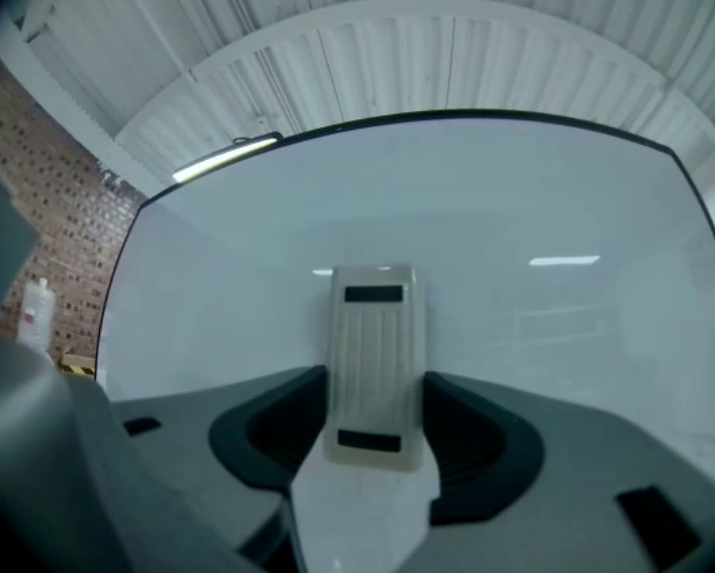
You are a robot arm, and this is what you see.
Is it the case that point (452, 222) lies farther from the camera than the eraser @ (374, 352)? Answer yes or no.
yes
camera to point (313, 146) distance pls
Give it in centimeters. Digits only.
22.6
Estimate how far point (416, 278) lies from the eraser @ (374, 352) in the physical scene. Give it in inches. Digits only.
1.7
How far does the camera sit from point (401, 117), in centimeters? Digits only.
19.6
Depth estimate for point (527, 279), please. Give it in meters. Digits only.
0.120
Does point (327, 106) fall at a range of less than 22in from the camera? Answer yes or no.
no
